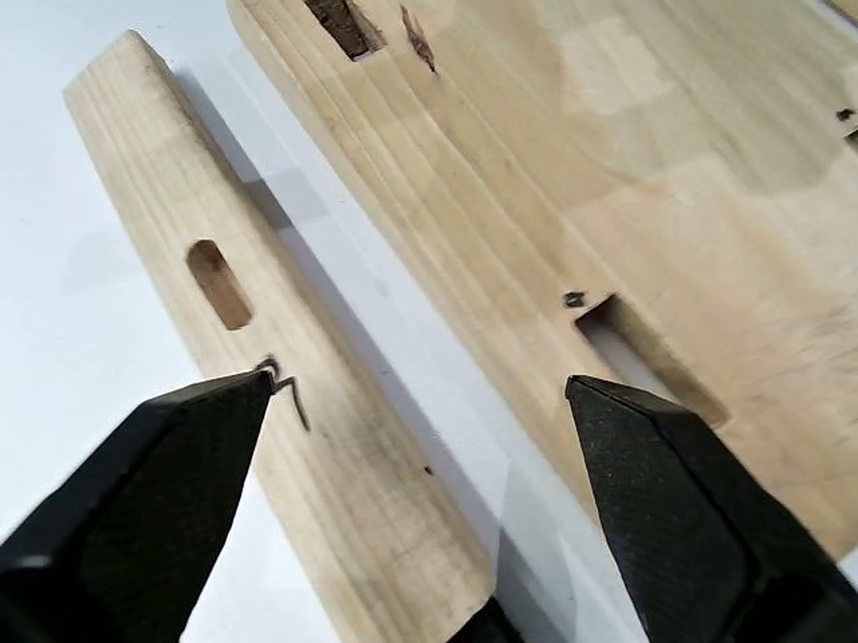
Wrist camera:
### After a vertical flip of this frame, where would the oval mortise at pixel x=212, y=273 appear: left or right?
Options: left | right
left

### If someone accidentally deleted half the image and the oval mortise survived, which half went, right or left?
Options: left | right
right

